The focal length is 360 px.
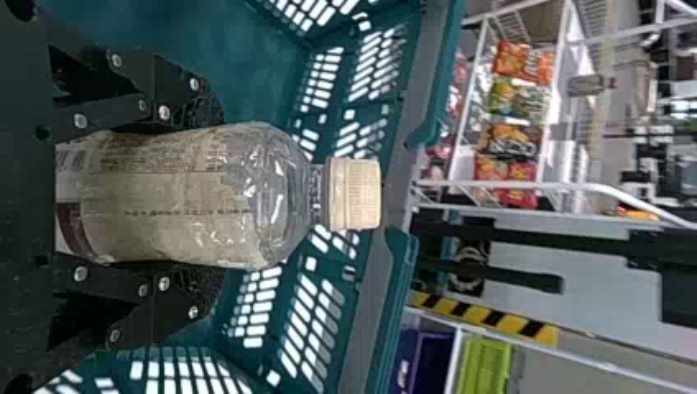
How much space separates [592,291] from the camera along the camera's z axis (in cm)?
165.3

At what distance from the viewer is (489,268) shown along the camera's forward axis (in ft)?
4.935

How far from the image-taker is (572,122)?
124.3 cm

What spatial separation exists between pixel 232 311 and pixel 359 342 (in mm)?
201

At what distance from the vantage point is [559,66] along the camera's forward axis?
3.605 ft

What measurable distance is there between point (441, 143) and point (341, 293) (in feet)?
4.000

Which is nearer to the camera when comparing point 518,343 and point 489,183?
point 489,183

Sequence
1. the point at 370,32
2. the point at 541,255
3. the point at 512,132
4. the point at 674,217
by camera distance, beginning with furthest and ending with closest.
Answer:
the point at 541,255, the point at 512,132, the point at 674,217, the point at 370,32

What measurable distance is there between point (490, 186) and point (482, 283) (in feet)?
3.719

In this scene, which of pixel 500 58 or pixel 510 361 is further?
pixel 510 361

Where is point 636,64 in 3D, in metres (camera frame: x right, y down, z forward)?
(4.341, -2.007, 5.422)

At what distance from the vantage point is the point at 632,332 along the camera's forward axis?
1.523 meters

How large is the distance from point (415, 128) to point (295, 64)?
255mm

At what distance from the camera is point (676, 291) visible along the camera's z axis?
37.67 inches

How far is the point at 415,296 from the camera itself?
88.92 inches

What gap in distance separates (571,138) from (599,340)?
976 mm

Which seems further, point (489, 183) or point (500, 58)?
point (500, 58)

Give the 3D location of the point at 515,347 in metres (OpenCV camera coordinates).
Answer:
(0.713, 0.671, 1.565)

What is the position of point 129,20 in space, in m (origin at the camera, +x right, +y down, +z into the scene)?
(-0.228, -0.178, 0.358)

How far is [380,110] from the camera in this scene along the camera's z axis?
1.228 ft

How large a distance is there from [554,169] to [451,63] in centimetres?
104.3

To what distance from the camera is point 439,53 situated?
1.117 feet

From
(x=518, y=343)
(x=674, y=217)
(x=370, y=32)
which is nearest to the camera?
(x=370, y=32)
